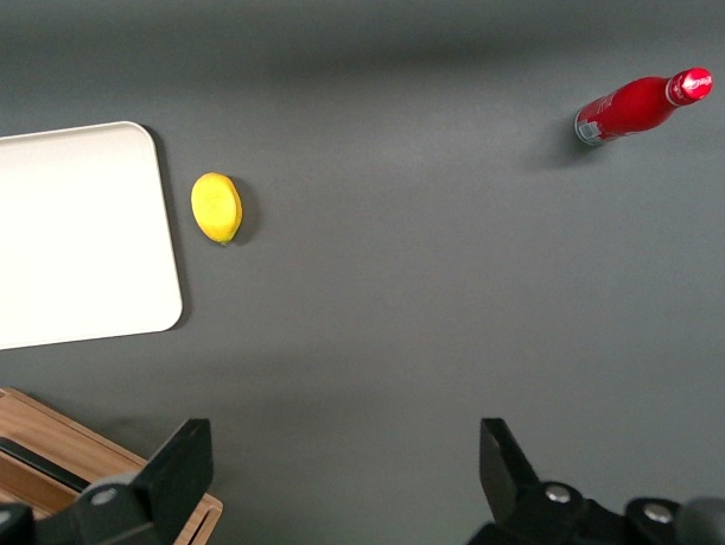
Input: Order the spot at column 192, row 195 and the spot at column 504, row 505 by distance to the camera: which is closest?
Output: spot at column 504, row 505
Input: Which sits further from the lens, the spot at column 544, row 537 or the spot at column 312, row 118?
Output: spot at column 312, row 118
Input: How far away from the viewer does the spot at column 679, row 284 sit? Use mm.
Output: 592
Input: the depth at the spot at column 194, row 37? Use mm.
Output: 563
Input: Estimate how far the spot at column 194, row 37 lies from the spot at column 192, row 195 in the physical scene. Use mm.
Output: 198
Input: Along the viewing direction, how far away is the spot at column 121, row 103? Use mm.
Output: 575
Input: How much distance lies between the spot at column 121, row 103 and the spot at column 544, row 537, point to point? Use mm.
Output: 653
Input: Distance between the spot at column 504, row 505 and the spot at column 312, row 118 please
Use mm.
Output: 537
